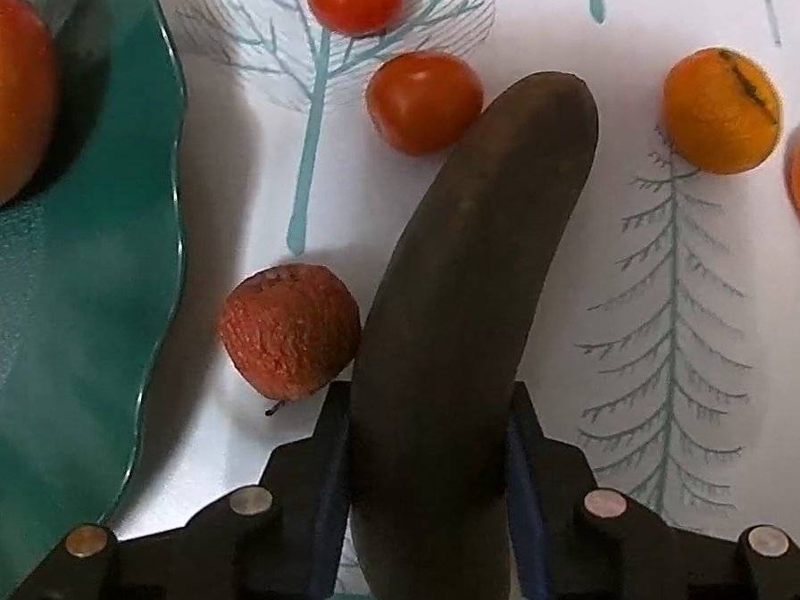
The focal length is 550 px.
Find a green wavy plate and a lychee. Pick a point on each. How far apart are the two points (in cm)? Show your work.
Green wavy plate: pixel (46, 299), depth ≈ 12.0 cm
Lychee: pixel (290, 330), depth ≈ 10.8 cm
Gap in the image plane ≈ 7.2 cm
Depth gap = 12.0 - 10.8 = 1.2 cm
Distance = sqrt(gap in the image plane^2 + depth gap^2) = sqrt(7.2^2 + 1.2^2) = 7.3 cm
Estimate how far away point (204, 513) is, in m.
0.072
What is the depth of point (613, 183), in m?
0.154
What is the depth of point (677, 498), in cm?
13.9
